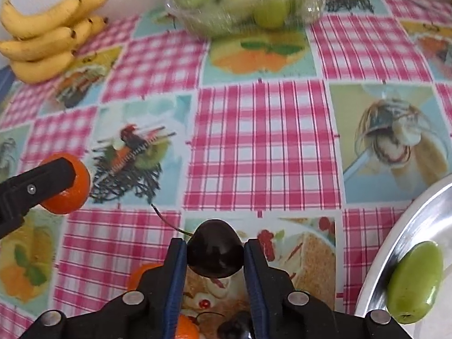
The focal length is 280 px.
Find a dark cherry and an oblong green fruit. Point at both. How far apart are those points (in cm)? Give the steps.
Dark cherry: at (215, 250), depth ≈ 12.0 cm
Oblong green fruit: at (414, 283), depth ≈ 12.3 cm
Difference in the image plane ≈ 12.5 cm
Depth difference = 12.3 − 12.0 = 0.3 cm
Total distance = √(difference in the image plane² + depth difference²) = √(12.5² + 0.3²) = 12.5 cm
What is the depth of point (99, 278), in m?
0.213
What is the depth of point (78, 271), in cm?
22.1
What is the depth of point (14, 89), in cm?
42.3
